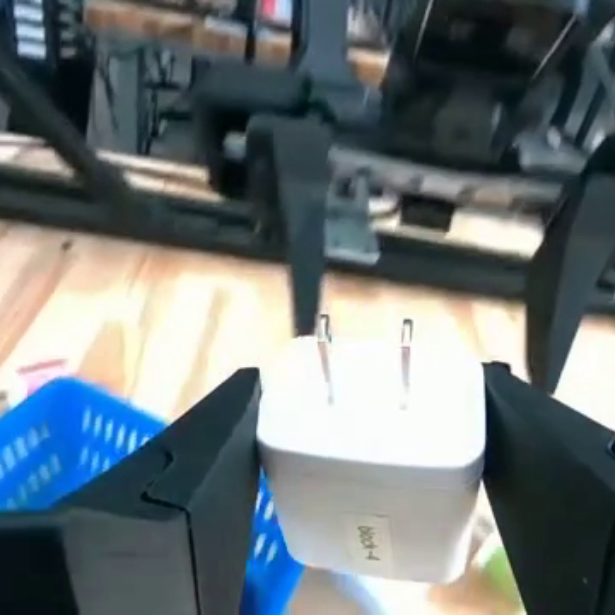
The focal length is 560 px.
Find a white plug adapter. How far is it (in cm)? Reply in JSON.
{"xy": [371, 434], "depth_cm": 9.0}
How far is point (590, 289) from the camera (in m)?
0.184
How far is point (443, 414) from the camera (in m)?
0.091
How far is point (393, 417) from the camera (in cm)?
9.2
